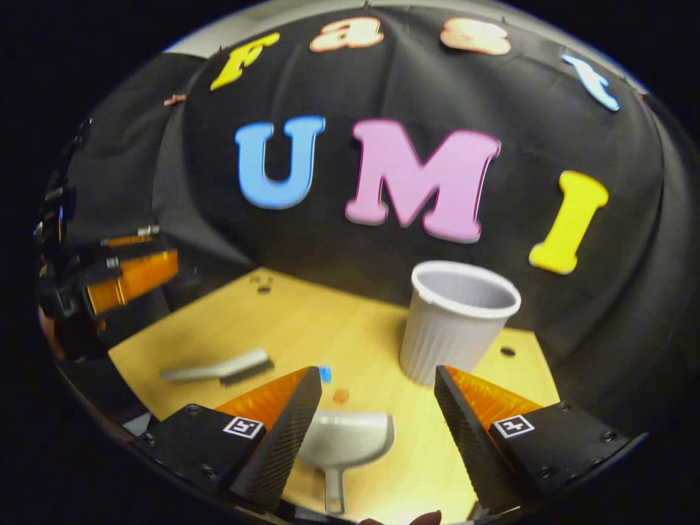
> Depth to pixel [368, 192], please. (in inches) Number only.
20.3
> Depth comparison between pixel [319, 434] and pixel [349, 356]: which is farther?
pixel [349, 356]
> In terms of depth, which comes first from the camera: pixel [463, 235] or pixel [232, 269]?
pixel [463, 235]
